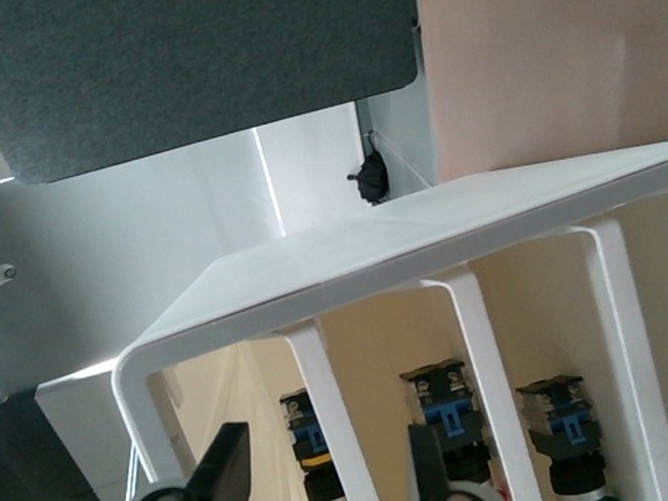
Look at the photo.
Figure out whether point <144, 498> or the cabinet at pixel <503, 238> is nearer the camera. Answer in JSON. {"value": "point <144, 498>"}
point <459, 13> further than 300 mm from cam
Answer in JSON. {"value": true}
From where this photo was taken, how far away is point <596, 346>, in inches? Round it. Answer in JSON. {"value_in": 11}
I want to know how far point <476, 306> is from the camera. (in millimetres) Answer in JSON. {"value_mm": 229}
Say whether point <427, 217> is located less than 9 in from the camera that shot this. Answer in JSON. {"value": false}
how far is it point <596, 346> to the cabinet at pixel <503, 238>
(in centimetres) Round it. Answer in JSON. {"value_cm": 10}
